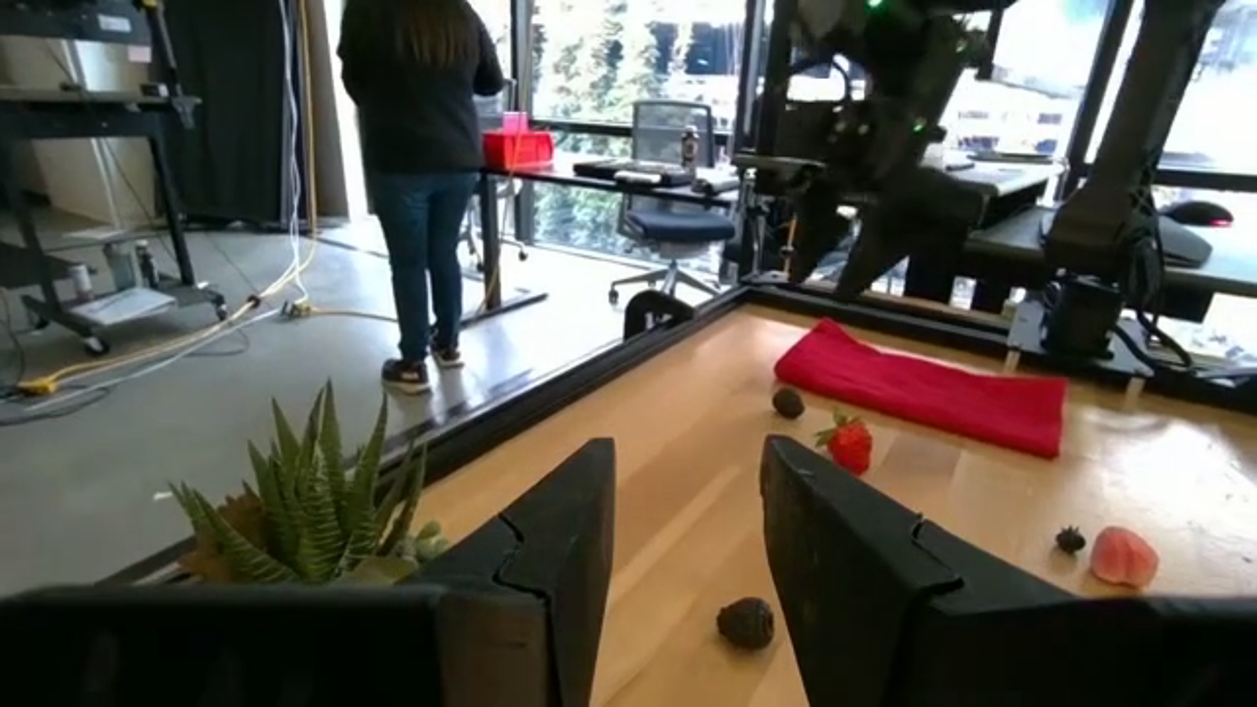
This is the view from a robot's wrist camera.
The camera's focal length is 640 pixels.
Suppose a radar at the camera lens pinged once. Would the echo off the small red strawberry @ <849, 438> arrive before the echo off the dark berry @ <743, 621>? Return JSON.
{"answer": "no"}
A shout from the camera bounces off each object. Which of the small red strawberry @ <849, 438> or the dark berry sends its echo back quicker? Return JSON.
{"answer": "the dark berry"}
